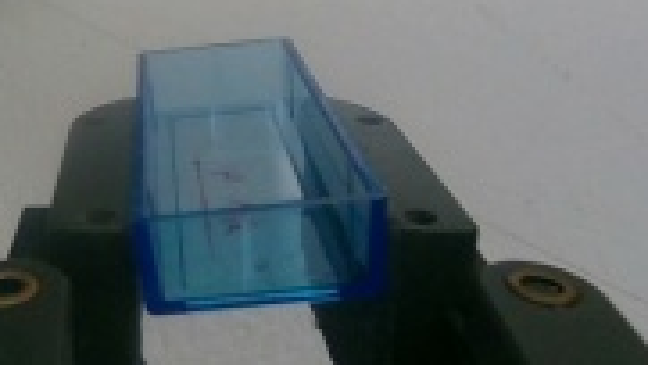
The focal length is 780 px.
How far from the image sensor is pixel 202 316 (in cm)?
21.6

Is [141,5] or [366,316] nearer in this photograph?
[366,316]

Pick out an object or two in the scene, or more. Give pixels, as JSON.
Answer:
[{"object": "clear blue box-shaped cap", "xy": [252, 177]}]

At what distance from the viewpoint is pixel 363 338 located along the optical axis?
8.5 cm

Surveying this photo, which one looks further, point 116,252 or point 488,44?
point 488,44

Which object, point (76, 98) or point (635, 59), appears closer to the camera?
point (76, 98)

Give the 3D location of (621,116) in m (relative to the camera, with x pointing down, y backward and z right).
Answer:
(-0.022, -0.270, 0.091)

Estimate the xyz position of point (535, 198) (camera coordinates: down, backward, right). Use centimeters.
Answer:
(0.4, -24.8, 6.0)

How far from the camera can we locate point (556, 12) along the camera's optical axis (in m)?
0.298

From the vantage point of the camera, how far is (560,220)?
0.244 meters

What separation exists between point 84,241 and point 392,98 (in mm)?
202

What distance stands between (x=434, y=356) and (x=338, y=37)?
8.34 inches

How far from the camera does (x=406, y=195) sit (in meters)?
0.085

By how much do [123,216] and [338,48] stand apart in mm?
211

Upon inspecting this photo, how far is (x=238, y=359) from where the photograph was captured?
0.208 m

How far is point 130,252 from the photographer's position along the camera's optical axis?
76 millimetres

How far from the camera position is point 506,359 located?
0.071 metres

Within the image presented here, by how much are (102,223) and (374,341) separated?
3.0 cm
